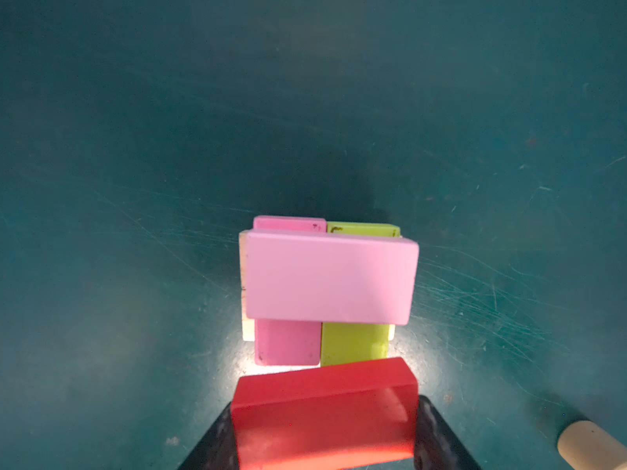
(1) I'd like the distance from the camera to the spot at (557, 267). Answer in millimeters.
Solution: 139 millimeters
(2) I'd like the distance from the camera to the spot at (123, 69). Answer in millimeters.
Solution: 124 millimeters
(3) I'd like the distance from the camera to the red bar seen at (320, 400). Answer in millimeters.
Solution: 80 millimeters
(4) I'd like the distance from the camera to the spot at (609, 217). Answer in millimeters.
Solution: 135 millimeters
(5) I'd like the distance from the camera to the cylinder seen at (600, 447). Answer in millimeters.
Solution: 139 millimeters
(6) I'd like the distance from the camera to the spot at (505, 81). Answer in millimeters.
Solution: 126 millimeters
